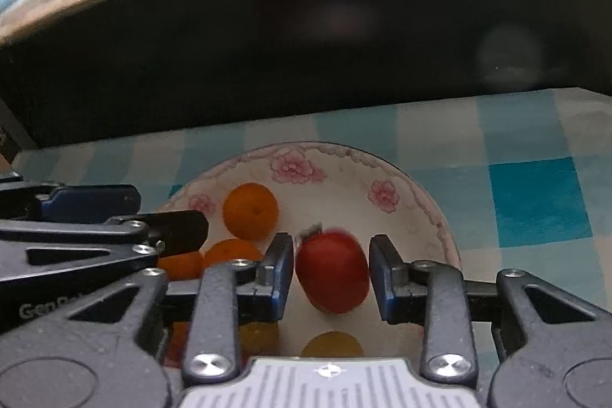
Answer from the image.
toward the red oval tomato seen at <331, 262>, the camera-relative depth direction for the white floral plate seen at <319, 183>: closer
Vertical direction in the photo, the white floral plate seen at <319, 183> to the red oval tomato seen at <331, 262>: down.
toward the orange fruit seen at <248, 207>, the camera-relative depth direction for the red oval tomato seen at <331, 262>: farther
